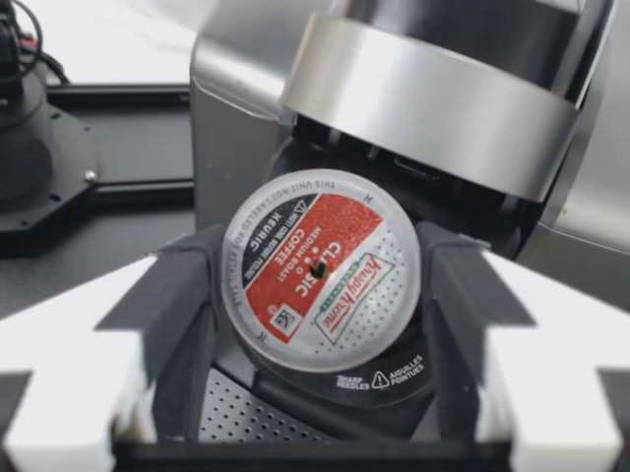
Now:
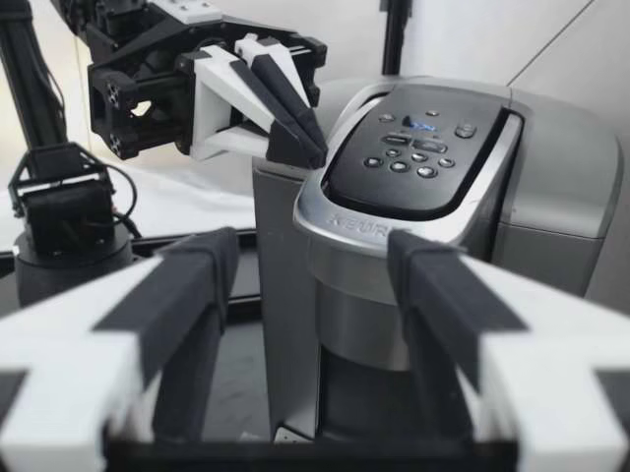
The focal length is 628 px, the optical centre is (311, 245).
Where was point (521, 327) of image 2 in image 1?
on the gripper
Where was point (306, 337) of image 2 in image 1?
hidden
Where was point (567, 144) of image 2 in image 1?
out of view
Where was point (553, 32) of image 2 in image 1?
out of view
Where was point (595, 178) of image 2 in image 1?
out of view
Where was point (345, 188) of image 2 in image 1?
hidden
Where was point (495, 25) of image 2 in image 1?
out of view
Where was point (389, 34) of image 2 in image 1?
out of view
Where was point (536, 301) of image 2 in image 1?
on the gripper
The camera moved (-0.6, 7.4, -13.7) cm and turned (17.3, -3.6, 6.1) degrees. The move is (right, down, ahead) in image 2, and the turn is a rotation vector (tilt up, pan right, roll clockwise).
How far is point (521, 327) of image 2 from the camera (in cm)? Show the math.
Match in image 1: it moves with the camera, so can't triangulate
Depth ≈ 7.2 cm
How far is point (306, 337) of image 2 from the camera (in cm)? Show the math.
Match in image 1: hidden, so can't triangulate
Depth ≈ 48.4 cm
